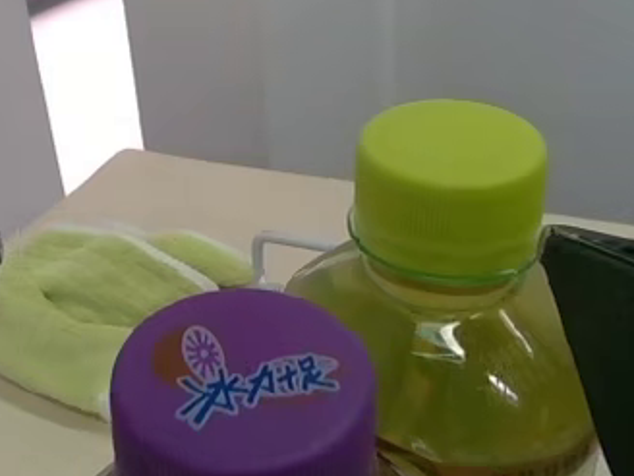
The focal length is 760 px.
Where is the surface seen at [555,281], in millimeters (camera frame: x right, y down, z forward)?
(32, 6, 110)

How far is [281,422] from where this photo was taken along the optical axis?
73 millimetres

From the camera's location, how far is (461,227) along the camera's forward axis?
4.15 inches

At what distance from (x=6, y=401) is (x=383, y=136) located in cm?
41.3

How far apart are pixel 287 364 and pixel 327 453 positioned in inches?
0.41

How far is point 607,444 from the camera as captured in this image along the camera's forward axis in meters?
0.094

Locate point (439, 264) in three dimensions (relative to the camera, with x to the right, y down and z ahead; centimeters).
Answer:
(1.7, 0.3, 10.9)

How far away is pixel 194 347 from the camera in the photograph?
3.21 inches

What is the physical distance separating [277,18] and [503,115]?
29.88 inches

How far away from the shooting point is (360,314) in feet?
0.427

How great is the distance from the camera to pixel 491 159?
10.8 cm

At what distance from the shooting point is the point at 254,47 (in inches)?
33.15

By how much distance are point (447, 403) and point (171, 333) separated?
0.061m

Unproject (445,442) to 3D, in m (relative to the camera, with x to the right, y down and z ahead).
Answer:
(0.020, 0.033, 0.130)

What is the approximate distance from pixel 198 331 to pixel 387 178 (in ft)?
0.120

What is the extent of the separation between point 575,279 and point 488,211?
1.4 cm

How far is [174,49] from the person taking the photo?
90.5cm

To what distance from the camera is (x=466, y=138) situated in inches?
4.40
